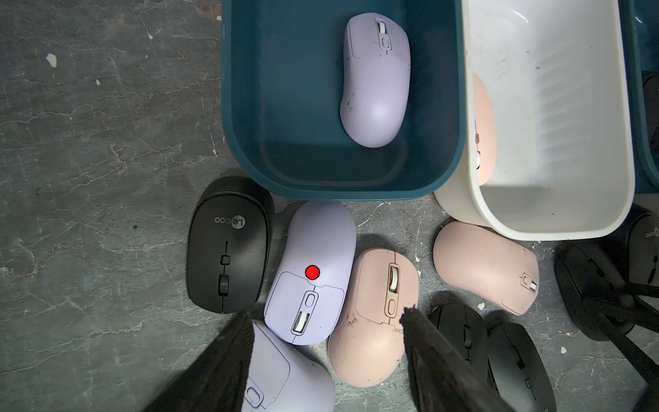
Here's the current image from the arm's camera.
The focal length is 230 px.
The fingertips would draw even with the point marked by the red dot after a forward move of 7 cm.
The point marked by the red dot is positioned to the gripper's left.
